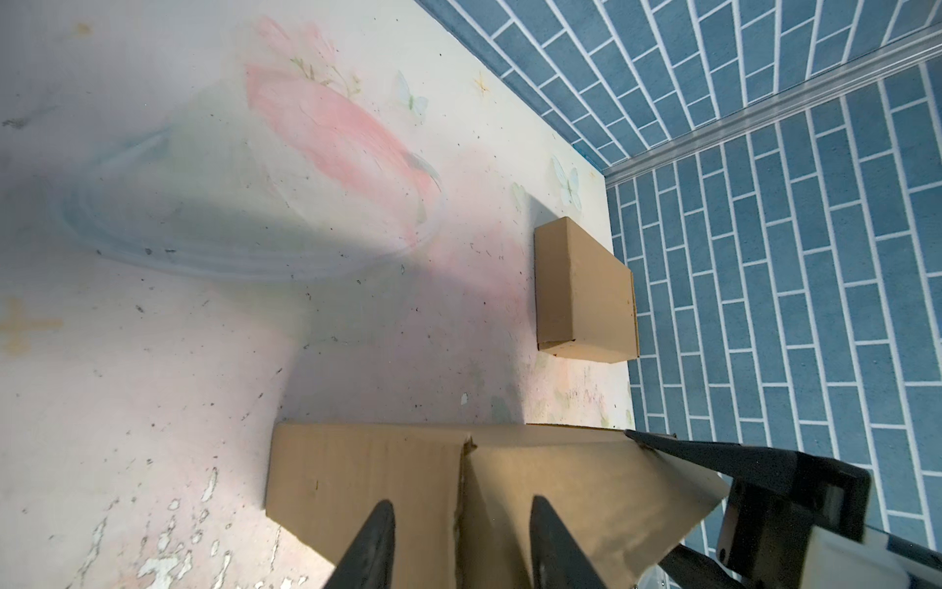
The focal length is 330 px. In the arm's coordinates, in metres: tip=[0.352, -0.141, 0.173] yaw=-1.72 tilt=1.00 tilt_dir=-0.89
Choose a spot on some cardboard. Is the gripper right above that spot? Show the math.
Cardboard: at (459, 477)
Spot straight below the gripper: (455, 513)
Offset right in the picture ≈ 0.004 m
Offset up in the picture ≈ 0.008 m
Picture right, in the arm's axes = (cos(yaw), sin(yaw)) = (cos(-1.72), sin(-1.72)) = (-0.149, -0.989)
Picture up, in the arm's axes = (-sin(yaw), cos(yaw)) = (0.989, -0.149)
Move = offset right · picture right + offset up · picture up = 0.004 · (-0.149, -0.989) + 0.008 · (0.989, -0.149) = (0.007, -0.005) m
New position = tip + move = (0.352, -0.141) + (0.007, -0.005) = (0.359, -0.146) m
Distance to move = √(0.007² + (-0.005)²) = 0.009 m
Lined up (within 0.02 m)? 0.009 < 0.02, so yes
